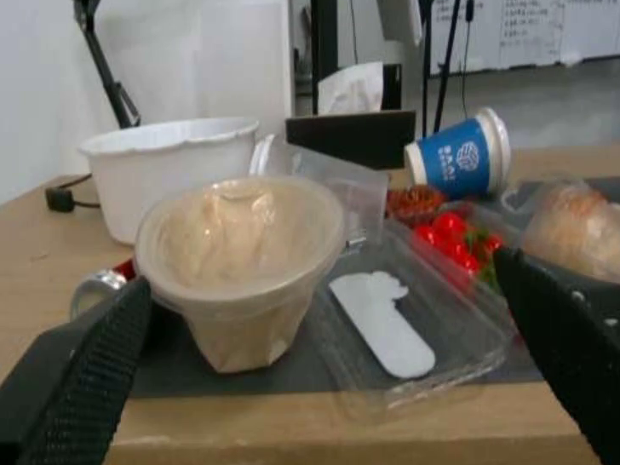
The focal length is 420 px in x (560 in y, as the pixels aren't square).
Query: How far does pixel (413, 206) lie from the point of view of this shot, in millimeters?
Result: It's 464 mm away.
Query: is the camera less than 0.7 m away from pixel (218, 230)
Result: yes
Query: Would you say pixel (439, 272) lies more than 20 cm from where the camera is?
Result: yes
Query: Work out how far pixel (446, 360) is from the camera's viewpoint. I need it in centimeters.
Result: About 26.2 cm from the camera.
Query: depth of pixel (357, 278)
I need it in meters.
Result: The camera is 0.359 m from pixel (357, 278).
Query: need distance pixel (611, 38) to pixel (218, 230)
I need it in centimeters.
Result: Approximately 305.0 cm.
